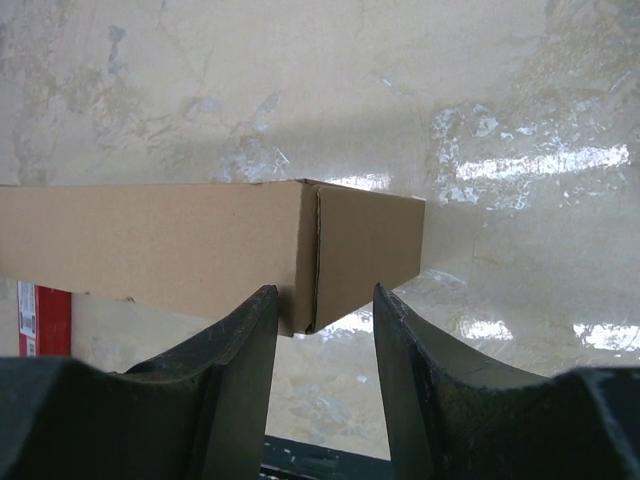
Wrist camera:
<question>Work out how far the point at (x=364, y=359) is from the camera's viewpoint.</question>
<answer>Estimated at 13.7 inches.</answer>
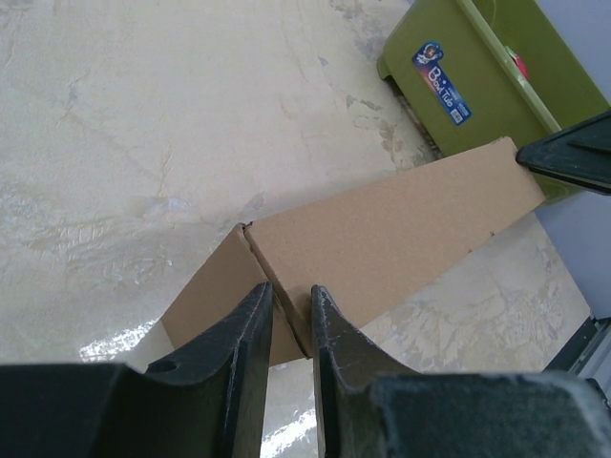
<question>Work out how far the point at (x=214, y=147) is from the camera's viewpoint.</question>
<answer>Estimated at 15.0 inches.</answer>
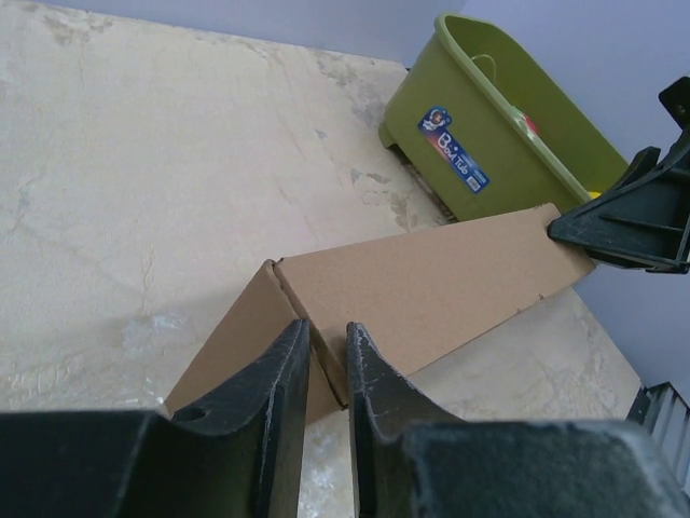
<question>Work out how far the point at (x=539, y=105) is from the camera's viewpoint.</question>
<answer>Estimated at 26.7 inches.</answer>
